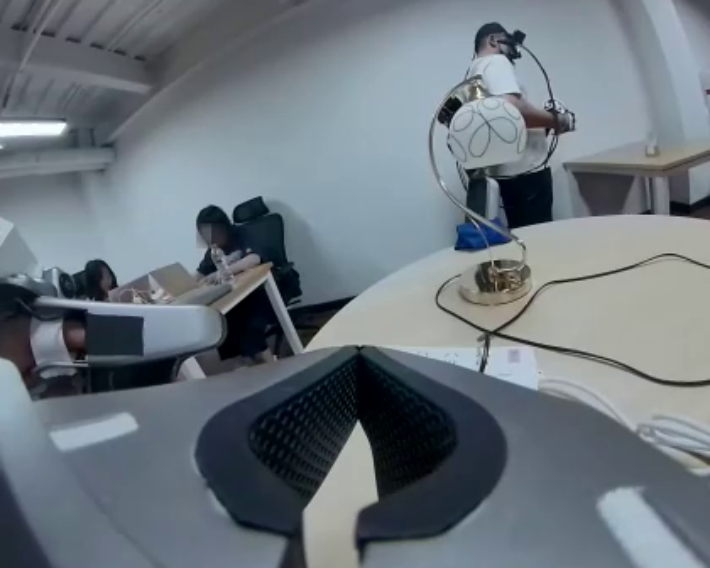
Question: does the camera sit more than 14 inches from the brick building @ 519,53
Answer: I'd need a view that shows the brick building, and this one doesn't.

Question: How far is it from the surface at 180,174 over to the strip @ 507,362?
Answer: It comes to 102.5 inches.

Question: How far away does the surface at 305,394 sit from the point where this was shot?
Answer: I'd say 3.3 inches.

